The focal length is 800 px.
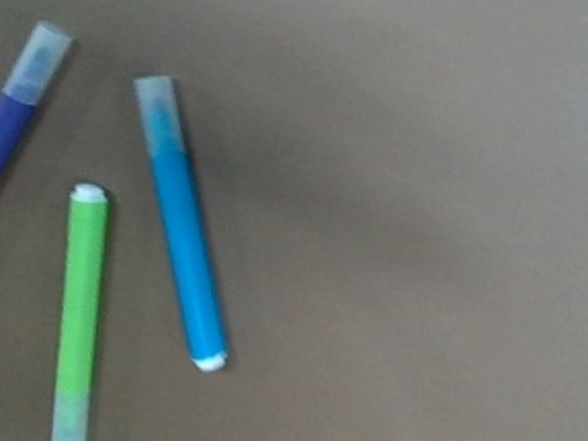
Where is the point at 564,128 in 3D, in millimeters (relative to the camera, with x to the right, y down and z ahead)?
(113, -39, 320)

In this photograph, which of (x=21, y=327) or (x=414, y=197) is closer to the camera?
(x=414, y=197)

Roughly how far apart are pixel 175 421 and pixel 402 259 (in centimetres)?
13.4

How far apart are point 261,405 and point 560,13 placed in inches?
8.63

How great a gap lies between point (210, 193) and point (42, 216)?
0.08m

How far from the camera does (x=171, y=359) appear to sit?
38.2 cm

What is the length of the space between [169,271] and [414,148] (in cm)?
12.6

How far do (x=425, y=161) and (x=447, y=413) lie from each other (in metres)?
0.11

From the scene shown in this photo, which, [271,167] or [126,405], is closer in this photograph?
[271,167]

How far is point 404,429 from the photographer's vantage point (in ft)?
1.18

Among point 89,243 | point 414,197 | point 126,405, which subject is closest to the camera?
point 414,197

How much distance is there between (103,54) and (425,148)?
0.15m

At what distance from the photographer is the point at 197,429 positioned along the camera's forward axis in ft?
1.26

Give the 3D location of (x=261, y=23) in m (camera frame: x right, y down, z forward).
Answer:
(-0.013, -0.085, 0.344)

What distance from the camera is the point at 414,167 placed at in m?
0.34

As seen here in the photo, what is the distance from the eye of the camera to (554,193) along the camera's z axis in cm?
32.5

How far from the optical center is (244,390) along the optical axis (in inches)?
14.79

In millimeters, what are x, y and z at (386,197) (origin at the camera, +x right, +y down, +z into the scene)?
(41, -10, 344)

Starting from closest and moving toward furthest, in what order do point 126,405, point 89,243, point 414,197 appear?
1. point 414,197
2. point 89,243
3. point 126,405

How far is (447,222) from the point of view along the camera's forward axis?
339 millimetres

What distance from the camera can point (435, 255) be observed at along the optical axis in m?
0.34

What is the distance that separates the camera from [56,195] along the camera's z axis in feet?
1.25
